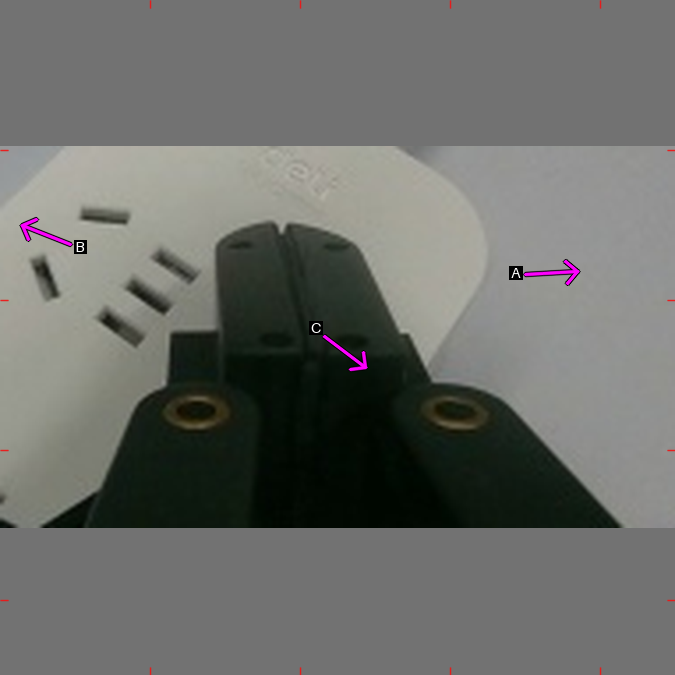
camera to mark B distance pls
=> ~11.2 cm
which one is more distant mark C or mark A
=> mark A
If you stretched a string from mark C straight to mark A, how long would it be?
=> ~9.5 cm
